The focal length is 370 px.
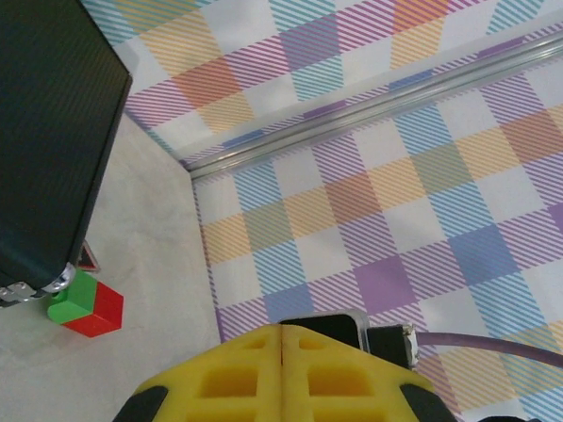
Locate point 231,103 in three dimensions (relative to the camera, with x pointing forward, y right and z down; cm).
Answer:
(64.9, -8.8, -19.0)

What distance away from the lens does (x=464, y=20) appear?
61.1cm

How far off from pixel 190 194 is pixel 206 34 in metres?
0.31

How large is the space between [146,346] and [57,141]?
0.826 ft

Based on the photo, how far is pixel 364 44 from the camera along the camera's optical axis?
60.3cm

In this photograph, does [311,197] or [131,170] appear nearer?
[131,170]

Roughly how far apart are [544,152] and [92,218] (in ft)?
2.43

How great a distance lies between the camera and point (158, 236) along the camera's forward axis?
527 millimetres

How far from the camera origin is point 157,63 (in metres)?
0.53

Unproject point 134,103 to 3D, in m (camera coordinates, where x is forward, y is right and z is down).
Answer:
(0.582, -0.234, -0.172)

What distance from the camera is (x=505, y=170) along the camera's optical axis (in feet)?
2.21

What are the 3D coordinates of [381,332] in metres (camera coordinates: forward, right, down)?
(0.169, 0.046, 0.055)

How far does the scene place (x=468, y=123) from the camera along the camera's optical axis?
0.72m

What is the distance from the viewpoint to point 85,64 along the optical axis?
13.29 inches

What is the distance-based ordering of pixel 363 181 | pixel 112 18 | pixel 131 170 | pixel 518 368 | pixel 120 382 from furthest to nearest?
pixel 363 181 → pixel 518 368 → pixel 131 170 → pixel 112 18 → pixel 120 382

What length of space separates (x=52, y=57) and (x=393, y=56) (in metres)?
0.55

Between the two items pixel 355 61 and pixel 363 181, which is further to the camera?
pixel 363 181

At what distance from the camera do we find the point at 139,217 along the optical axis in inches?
19.27

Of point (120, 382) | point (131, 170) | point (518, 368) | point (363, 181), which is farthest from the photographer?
point (363, 181)

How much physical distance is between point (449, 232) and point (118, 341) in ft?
1.83

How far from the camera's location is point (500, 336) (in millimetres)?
597

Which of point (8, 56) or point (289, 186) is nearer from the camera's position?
point (8, 56)

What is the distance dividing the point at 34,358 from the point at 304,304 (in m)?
0.47
